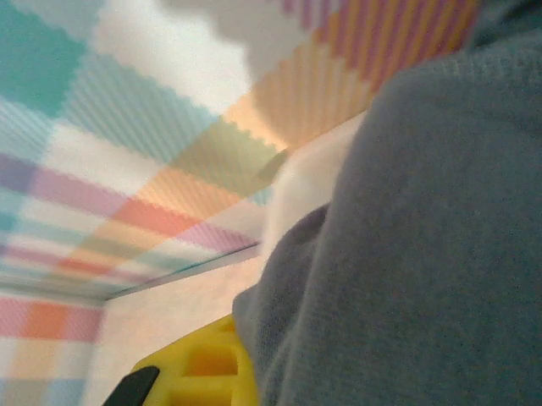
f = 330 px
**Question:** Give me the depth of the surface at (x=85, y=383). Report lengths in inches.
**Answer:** 33.5 inches

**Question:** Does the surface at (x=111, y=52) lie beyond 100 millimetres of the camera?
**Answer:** yep

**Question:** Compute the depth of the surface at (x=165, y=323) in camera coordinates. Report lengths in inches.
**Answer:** 22.5 inches

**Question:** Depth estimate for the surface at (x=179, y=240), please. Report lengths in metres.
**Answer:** 0.471 metres

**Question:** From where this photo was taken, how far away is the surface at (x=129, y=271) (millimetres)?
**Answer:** 663 millimetres

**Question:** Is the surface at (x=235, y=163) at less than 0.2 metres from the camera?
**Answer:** nope

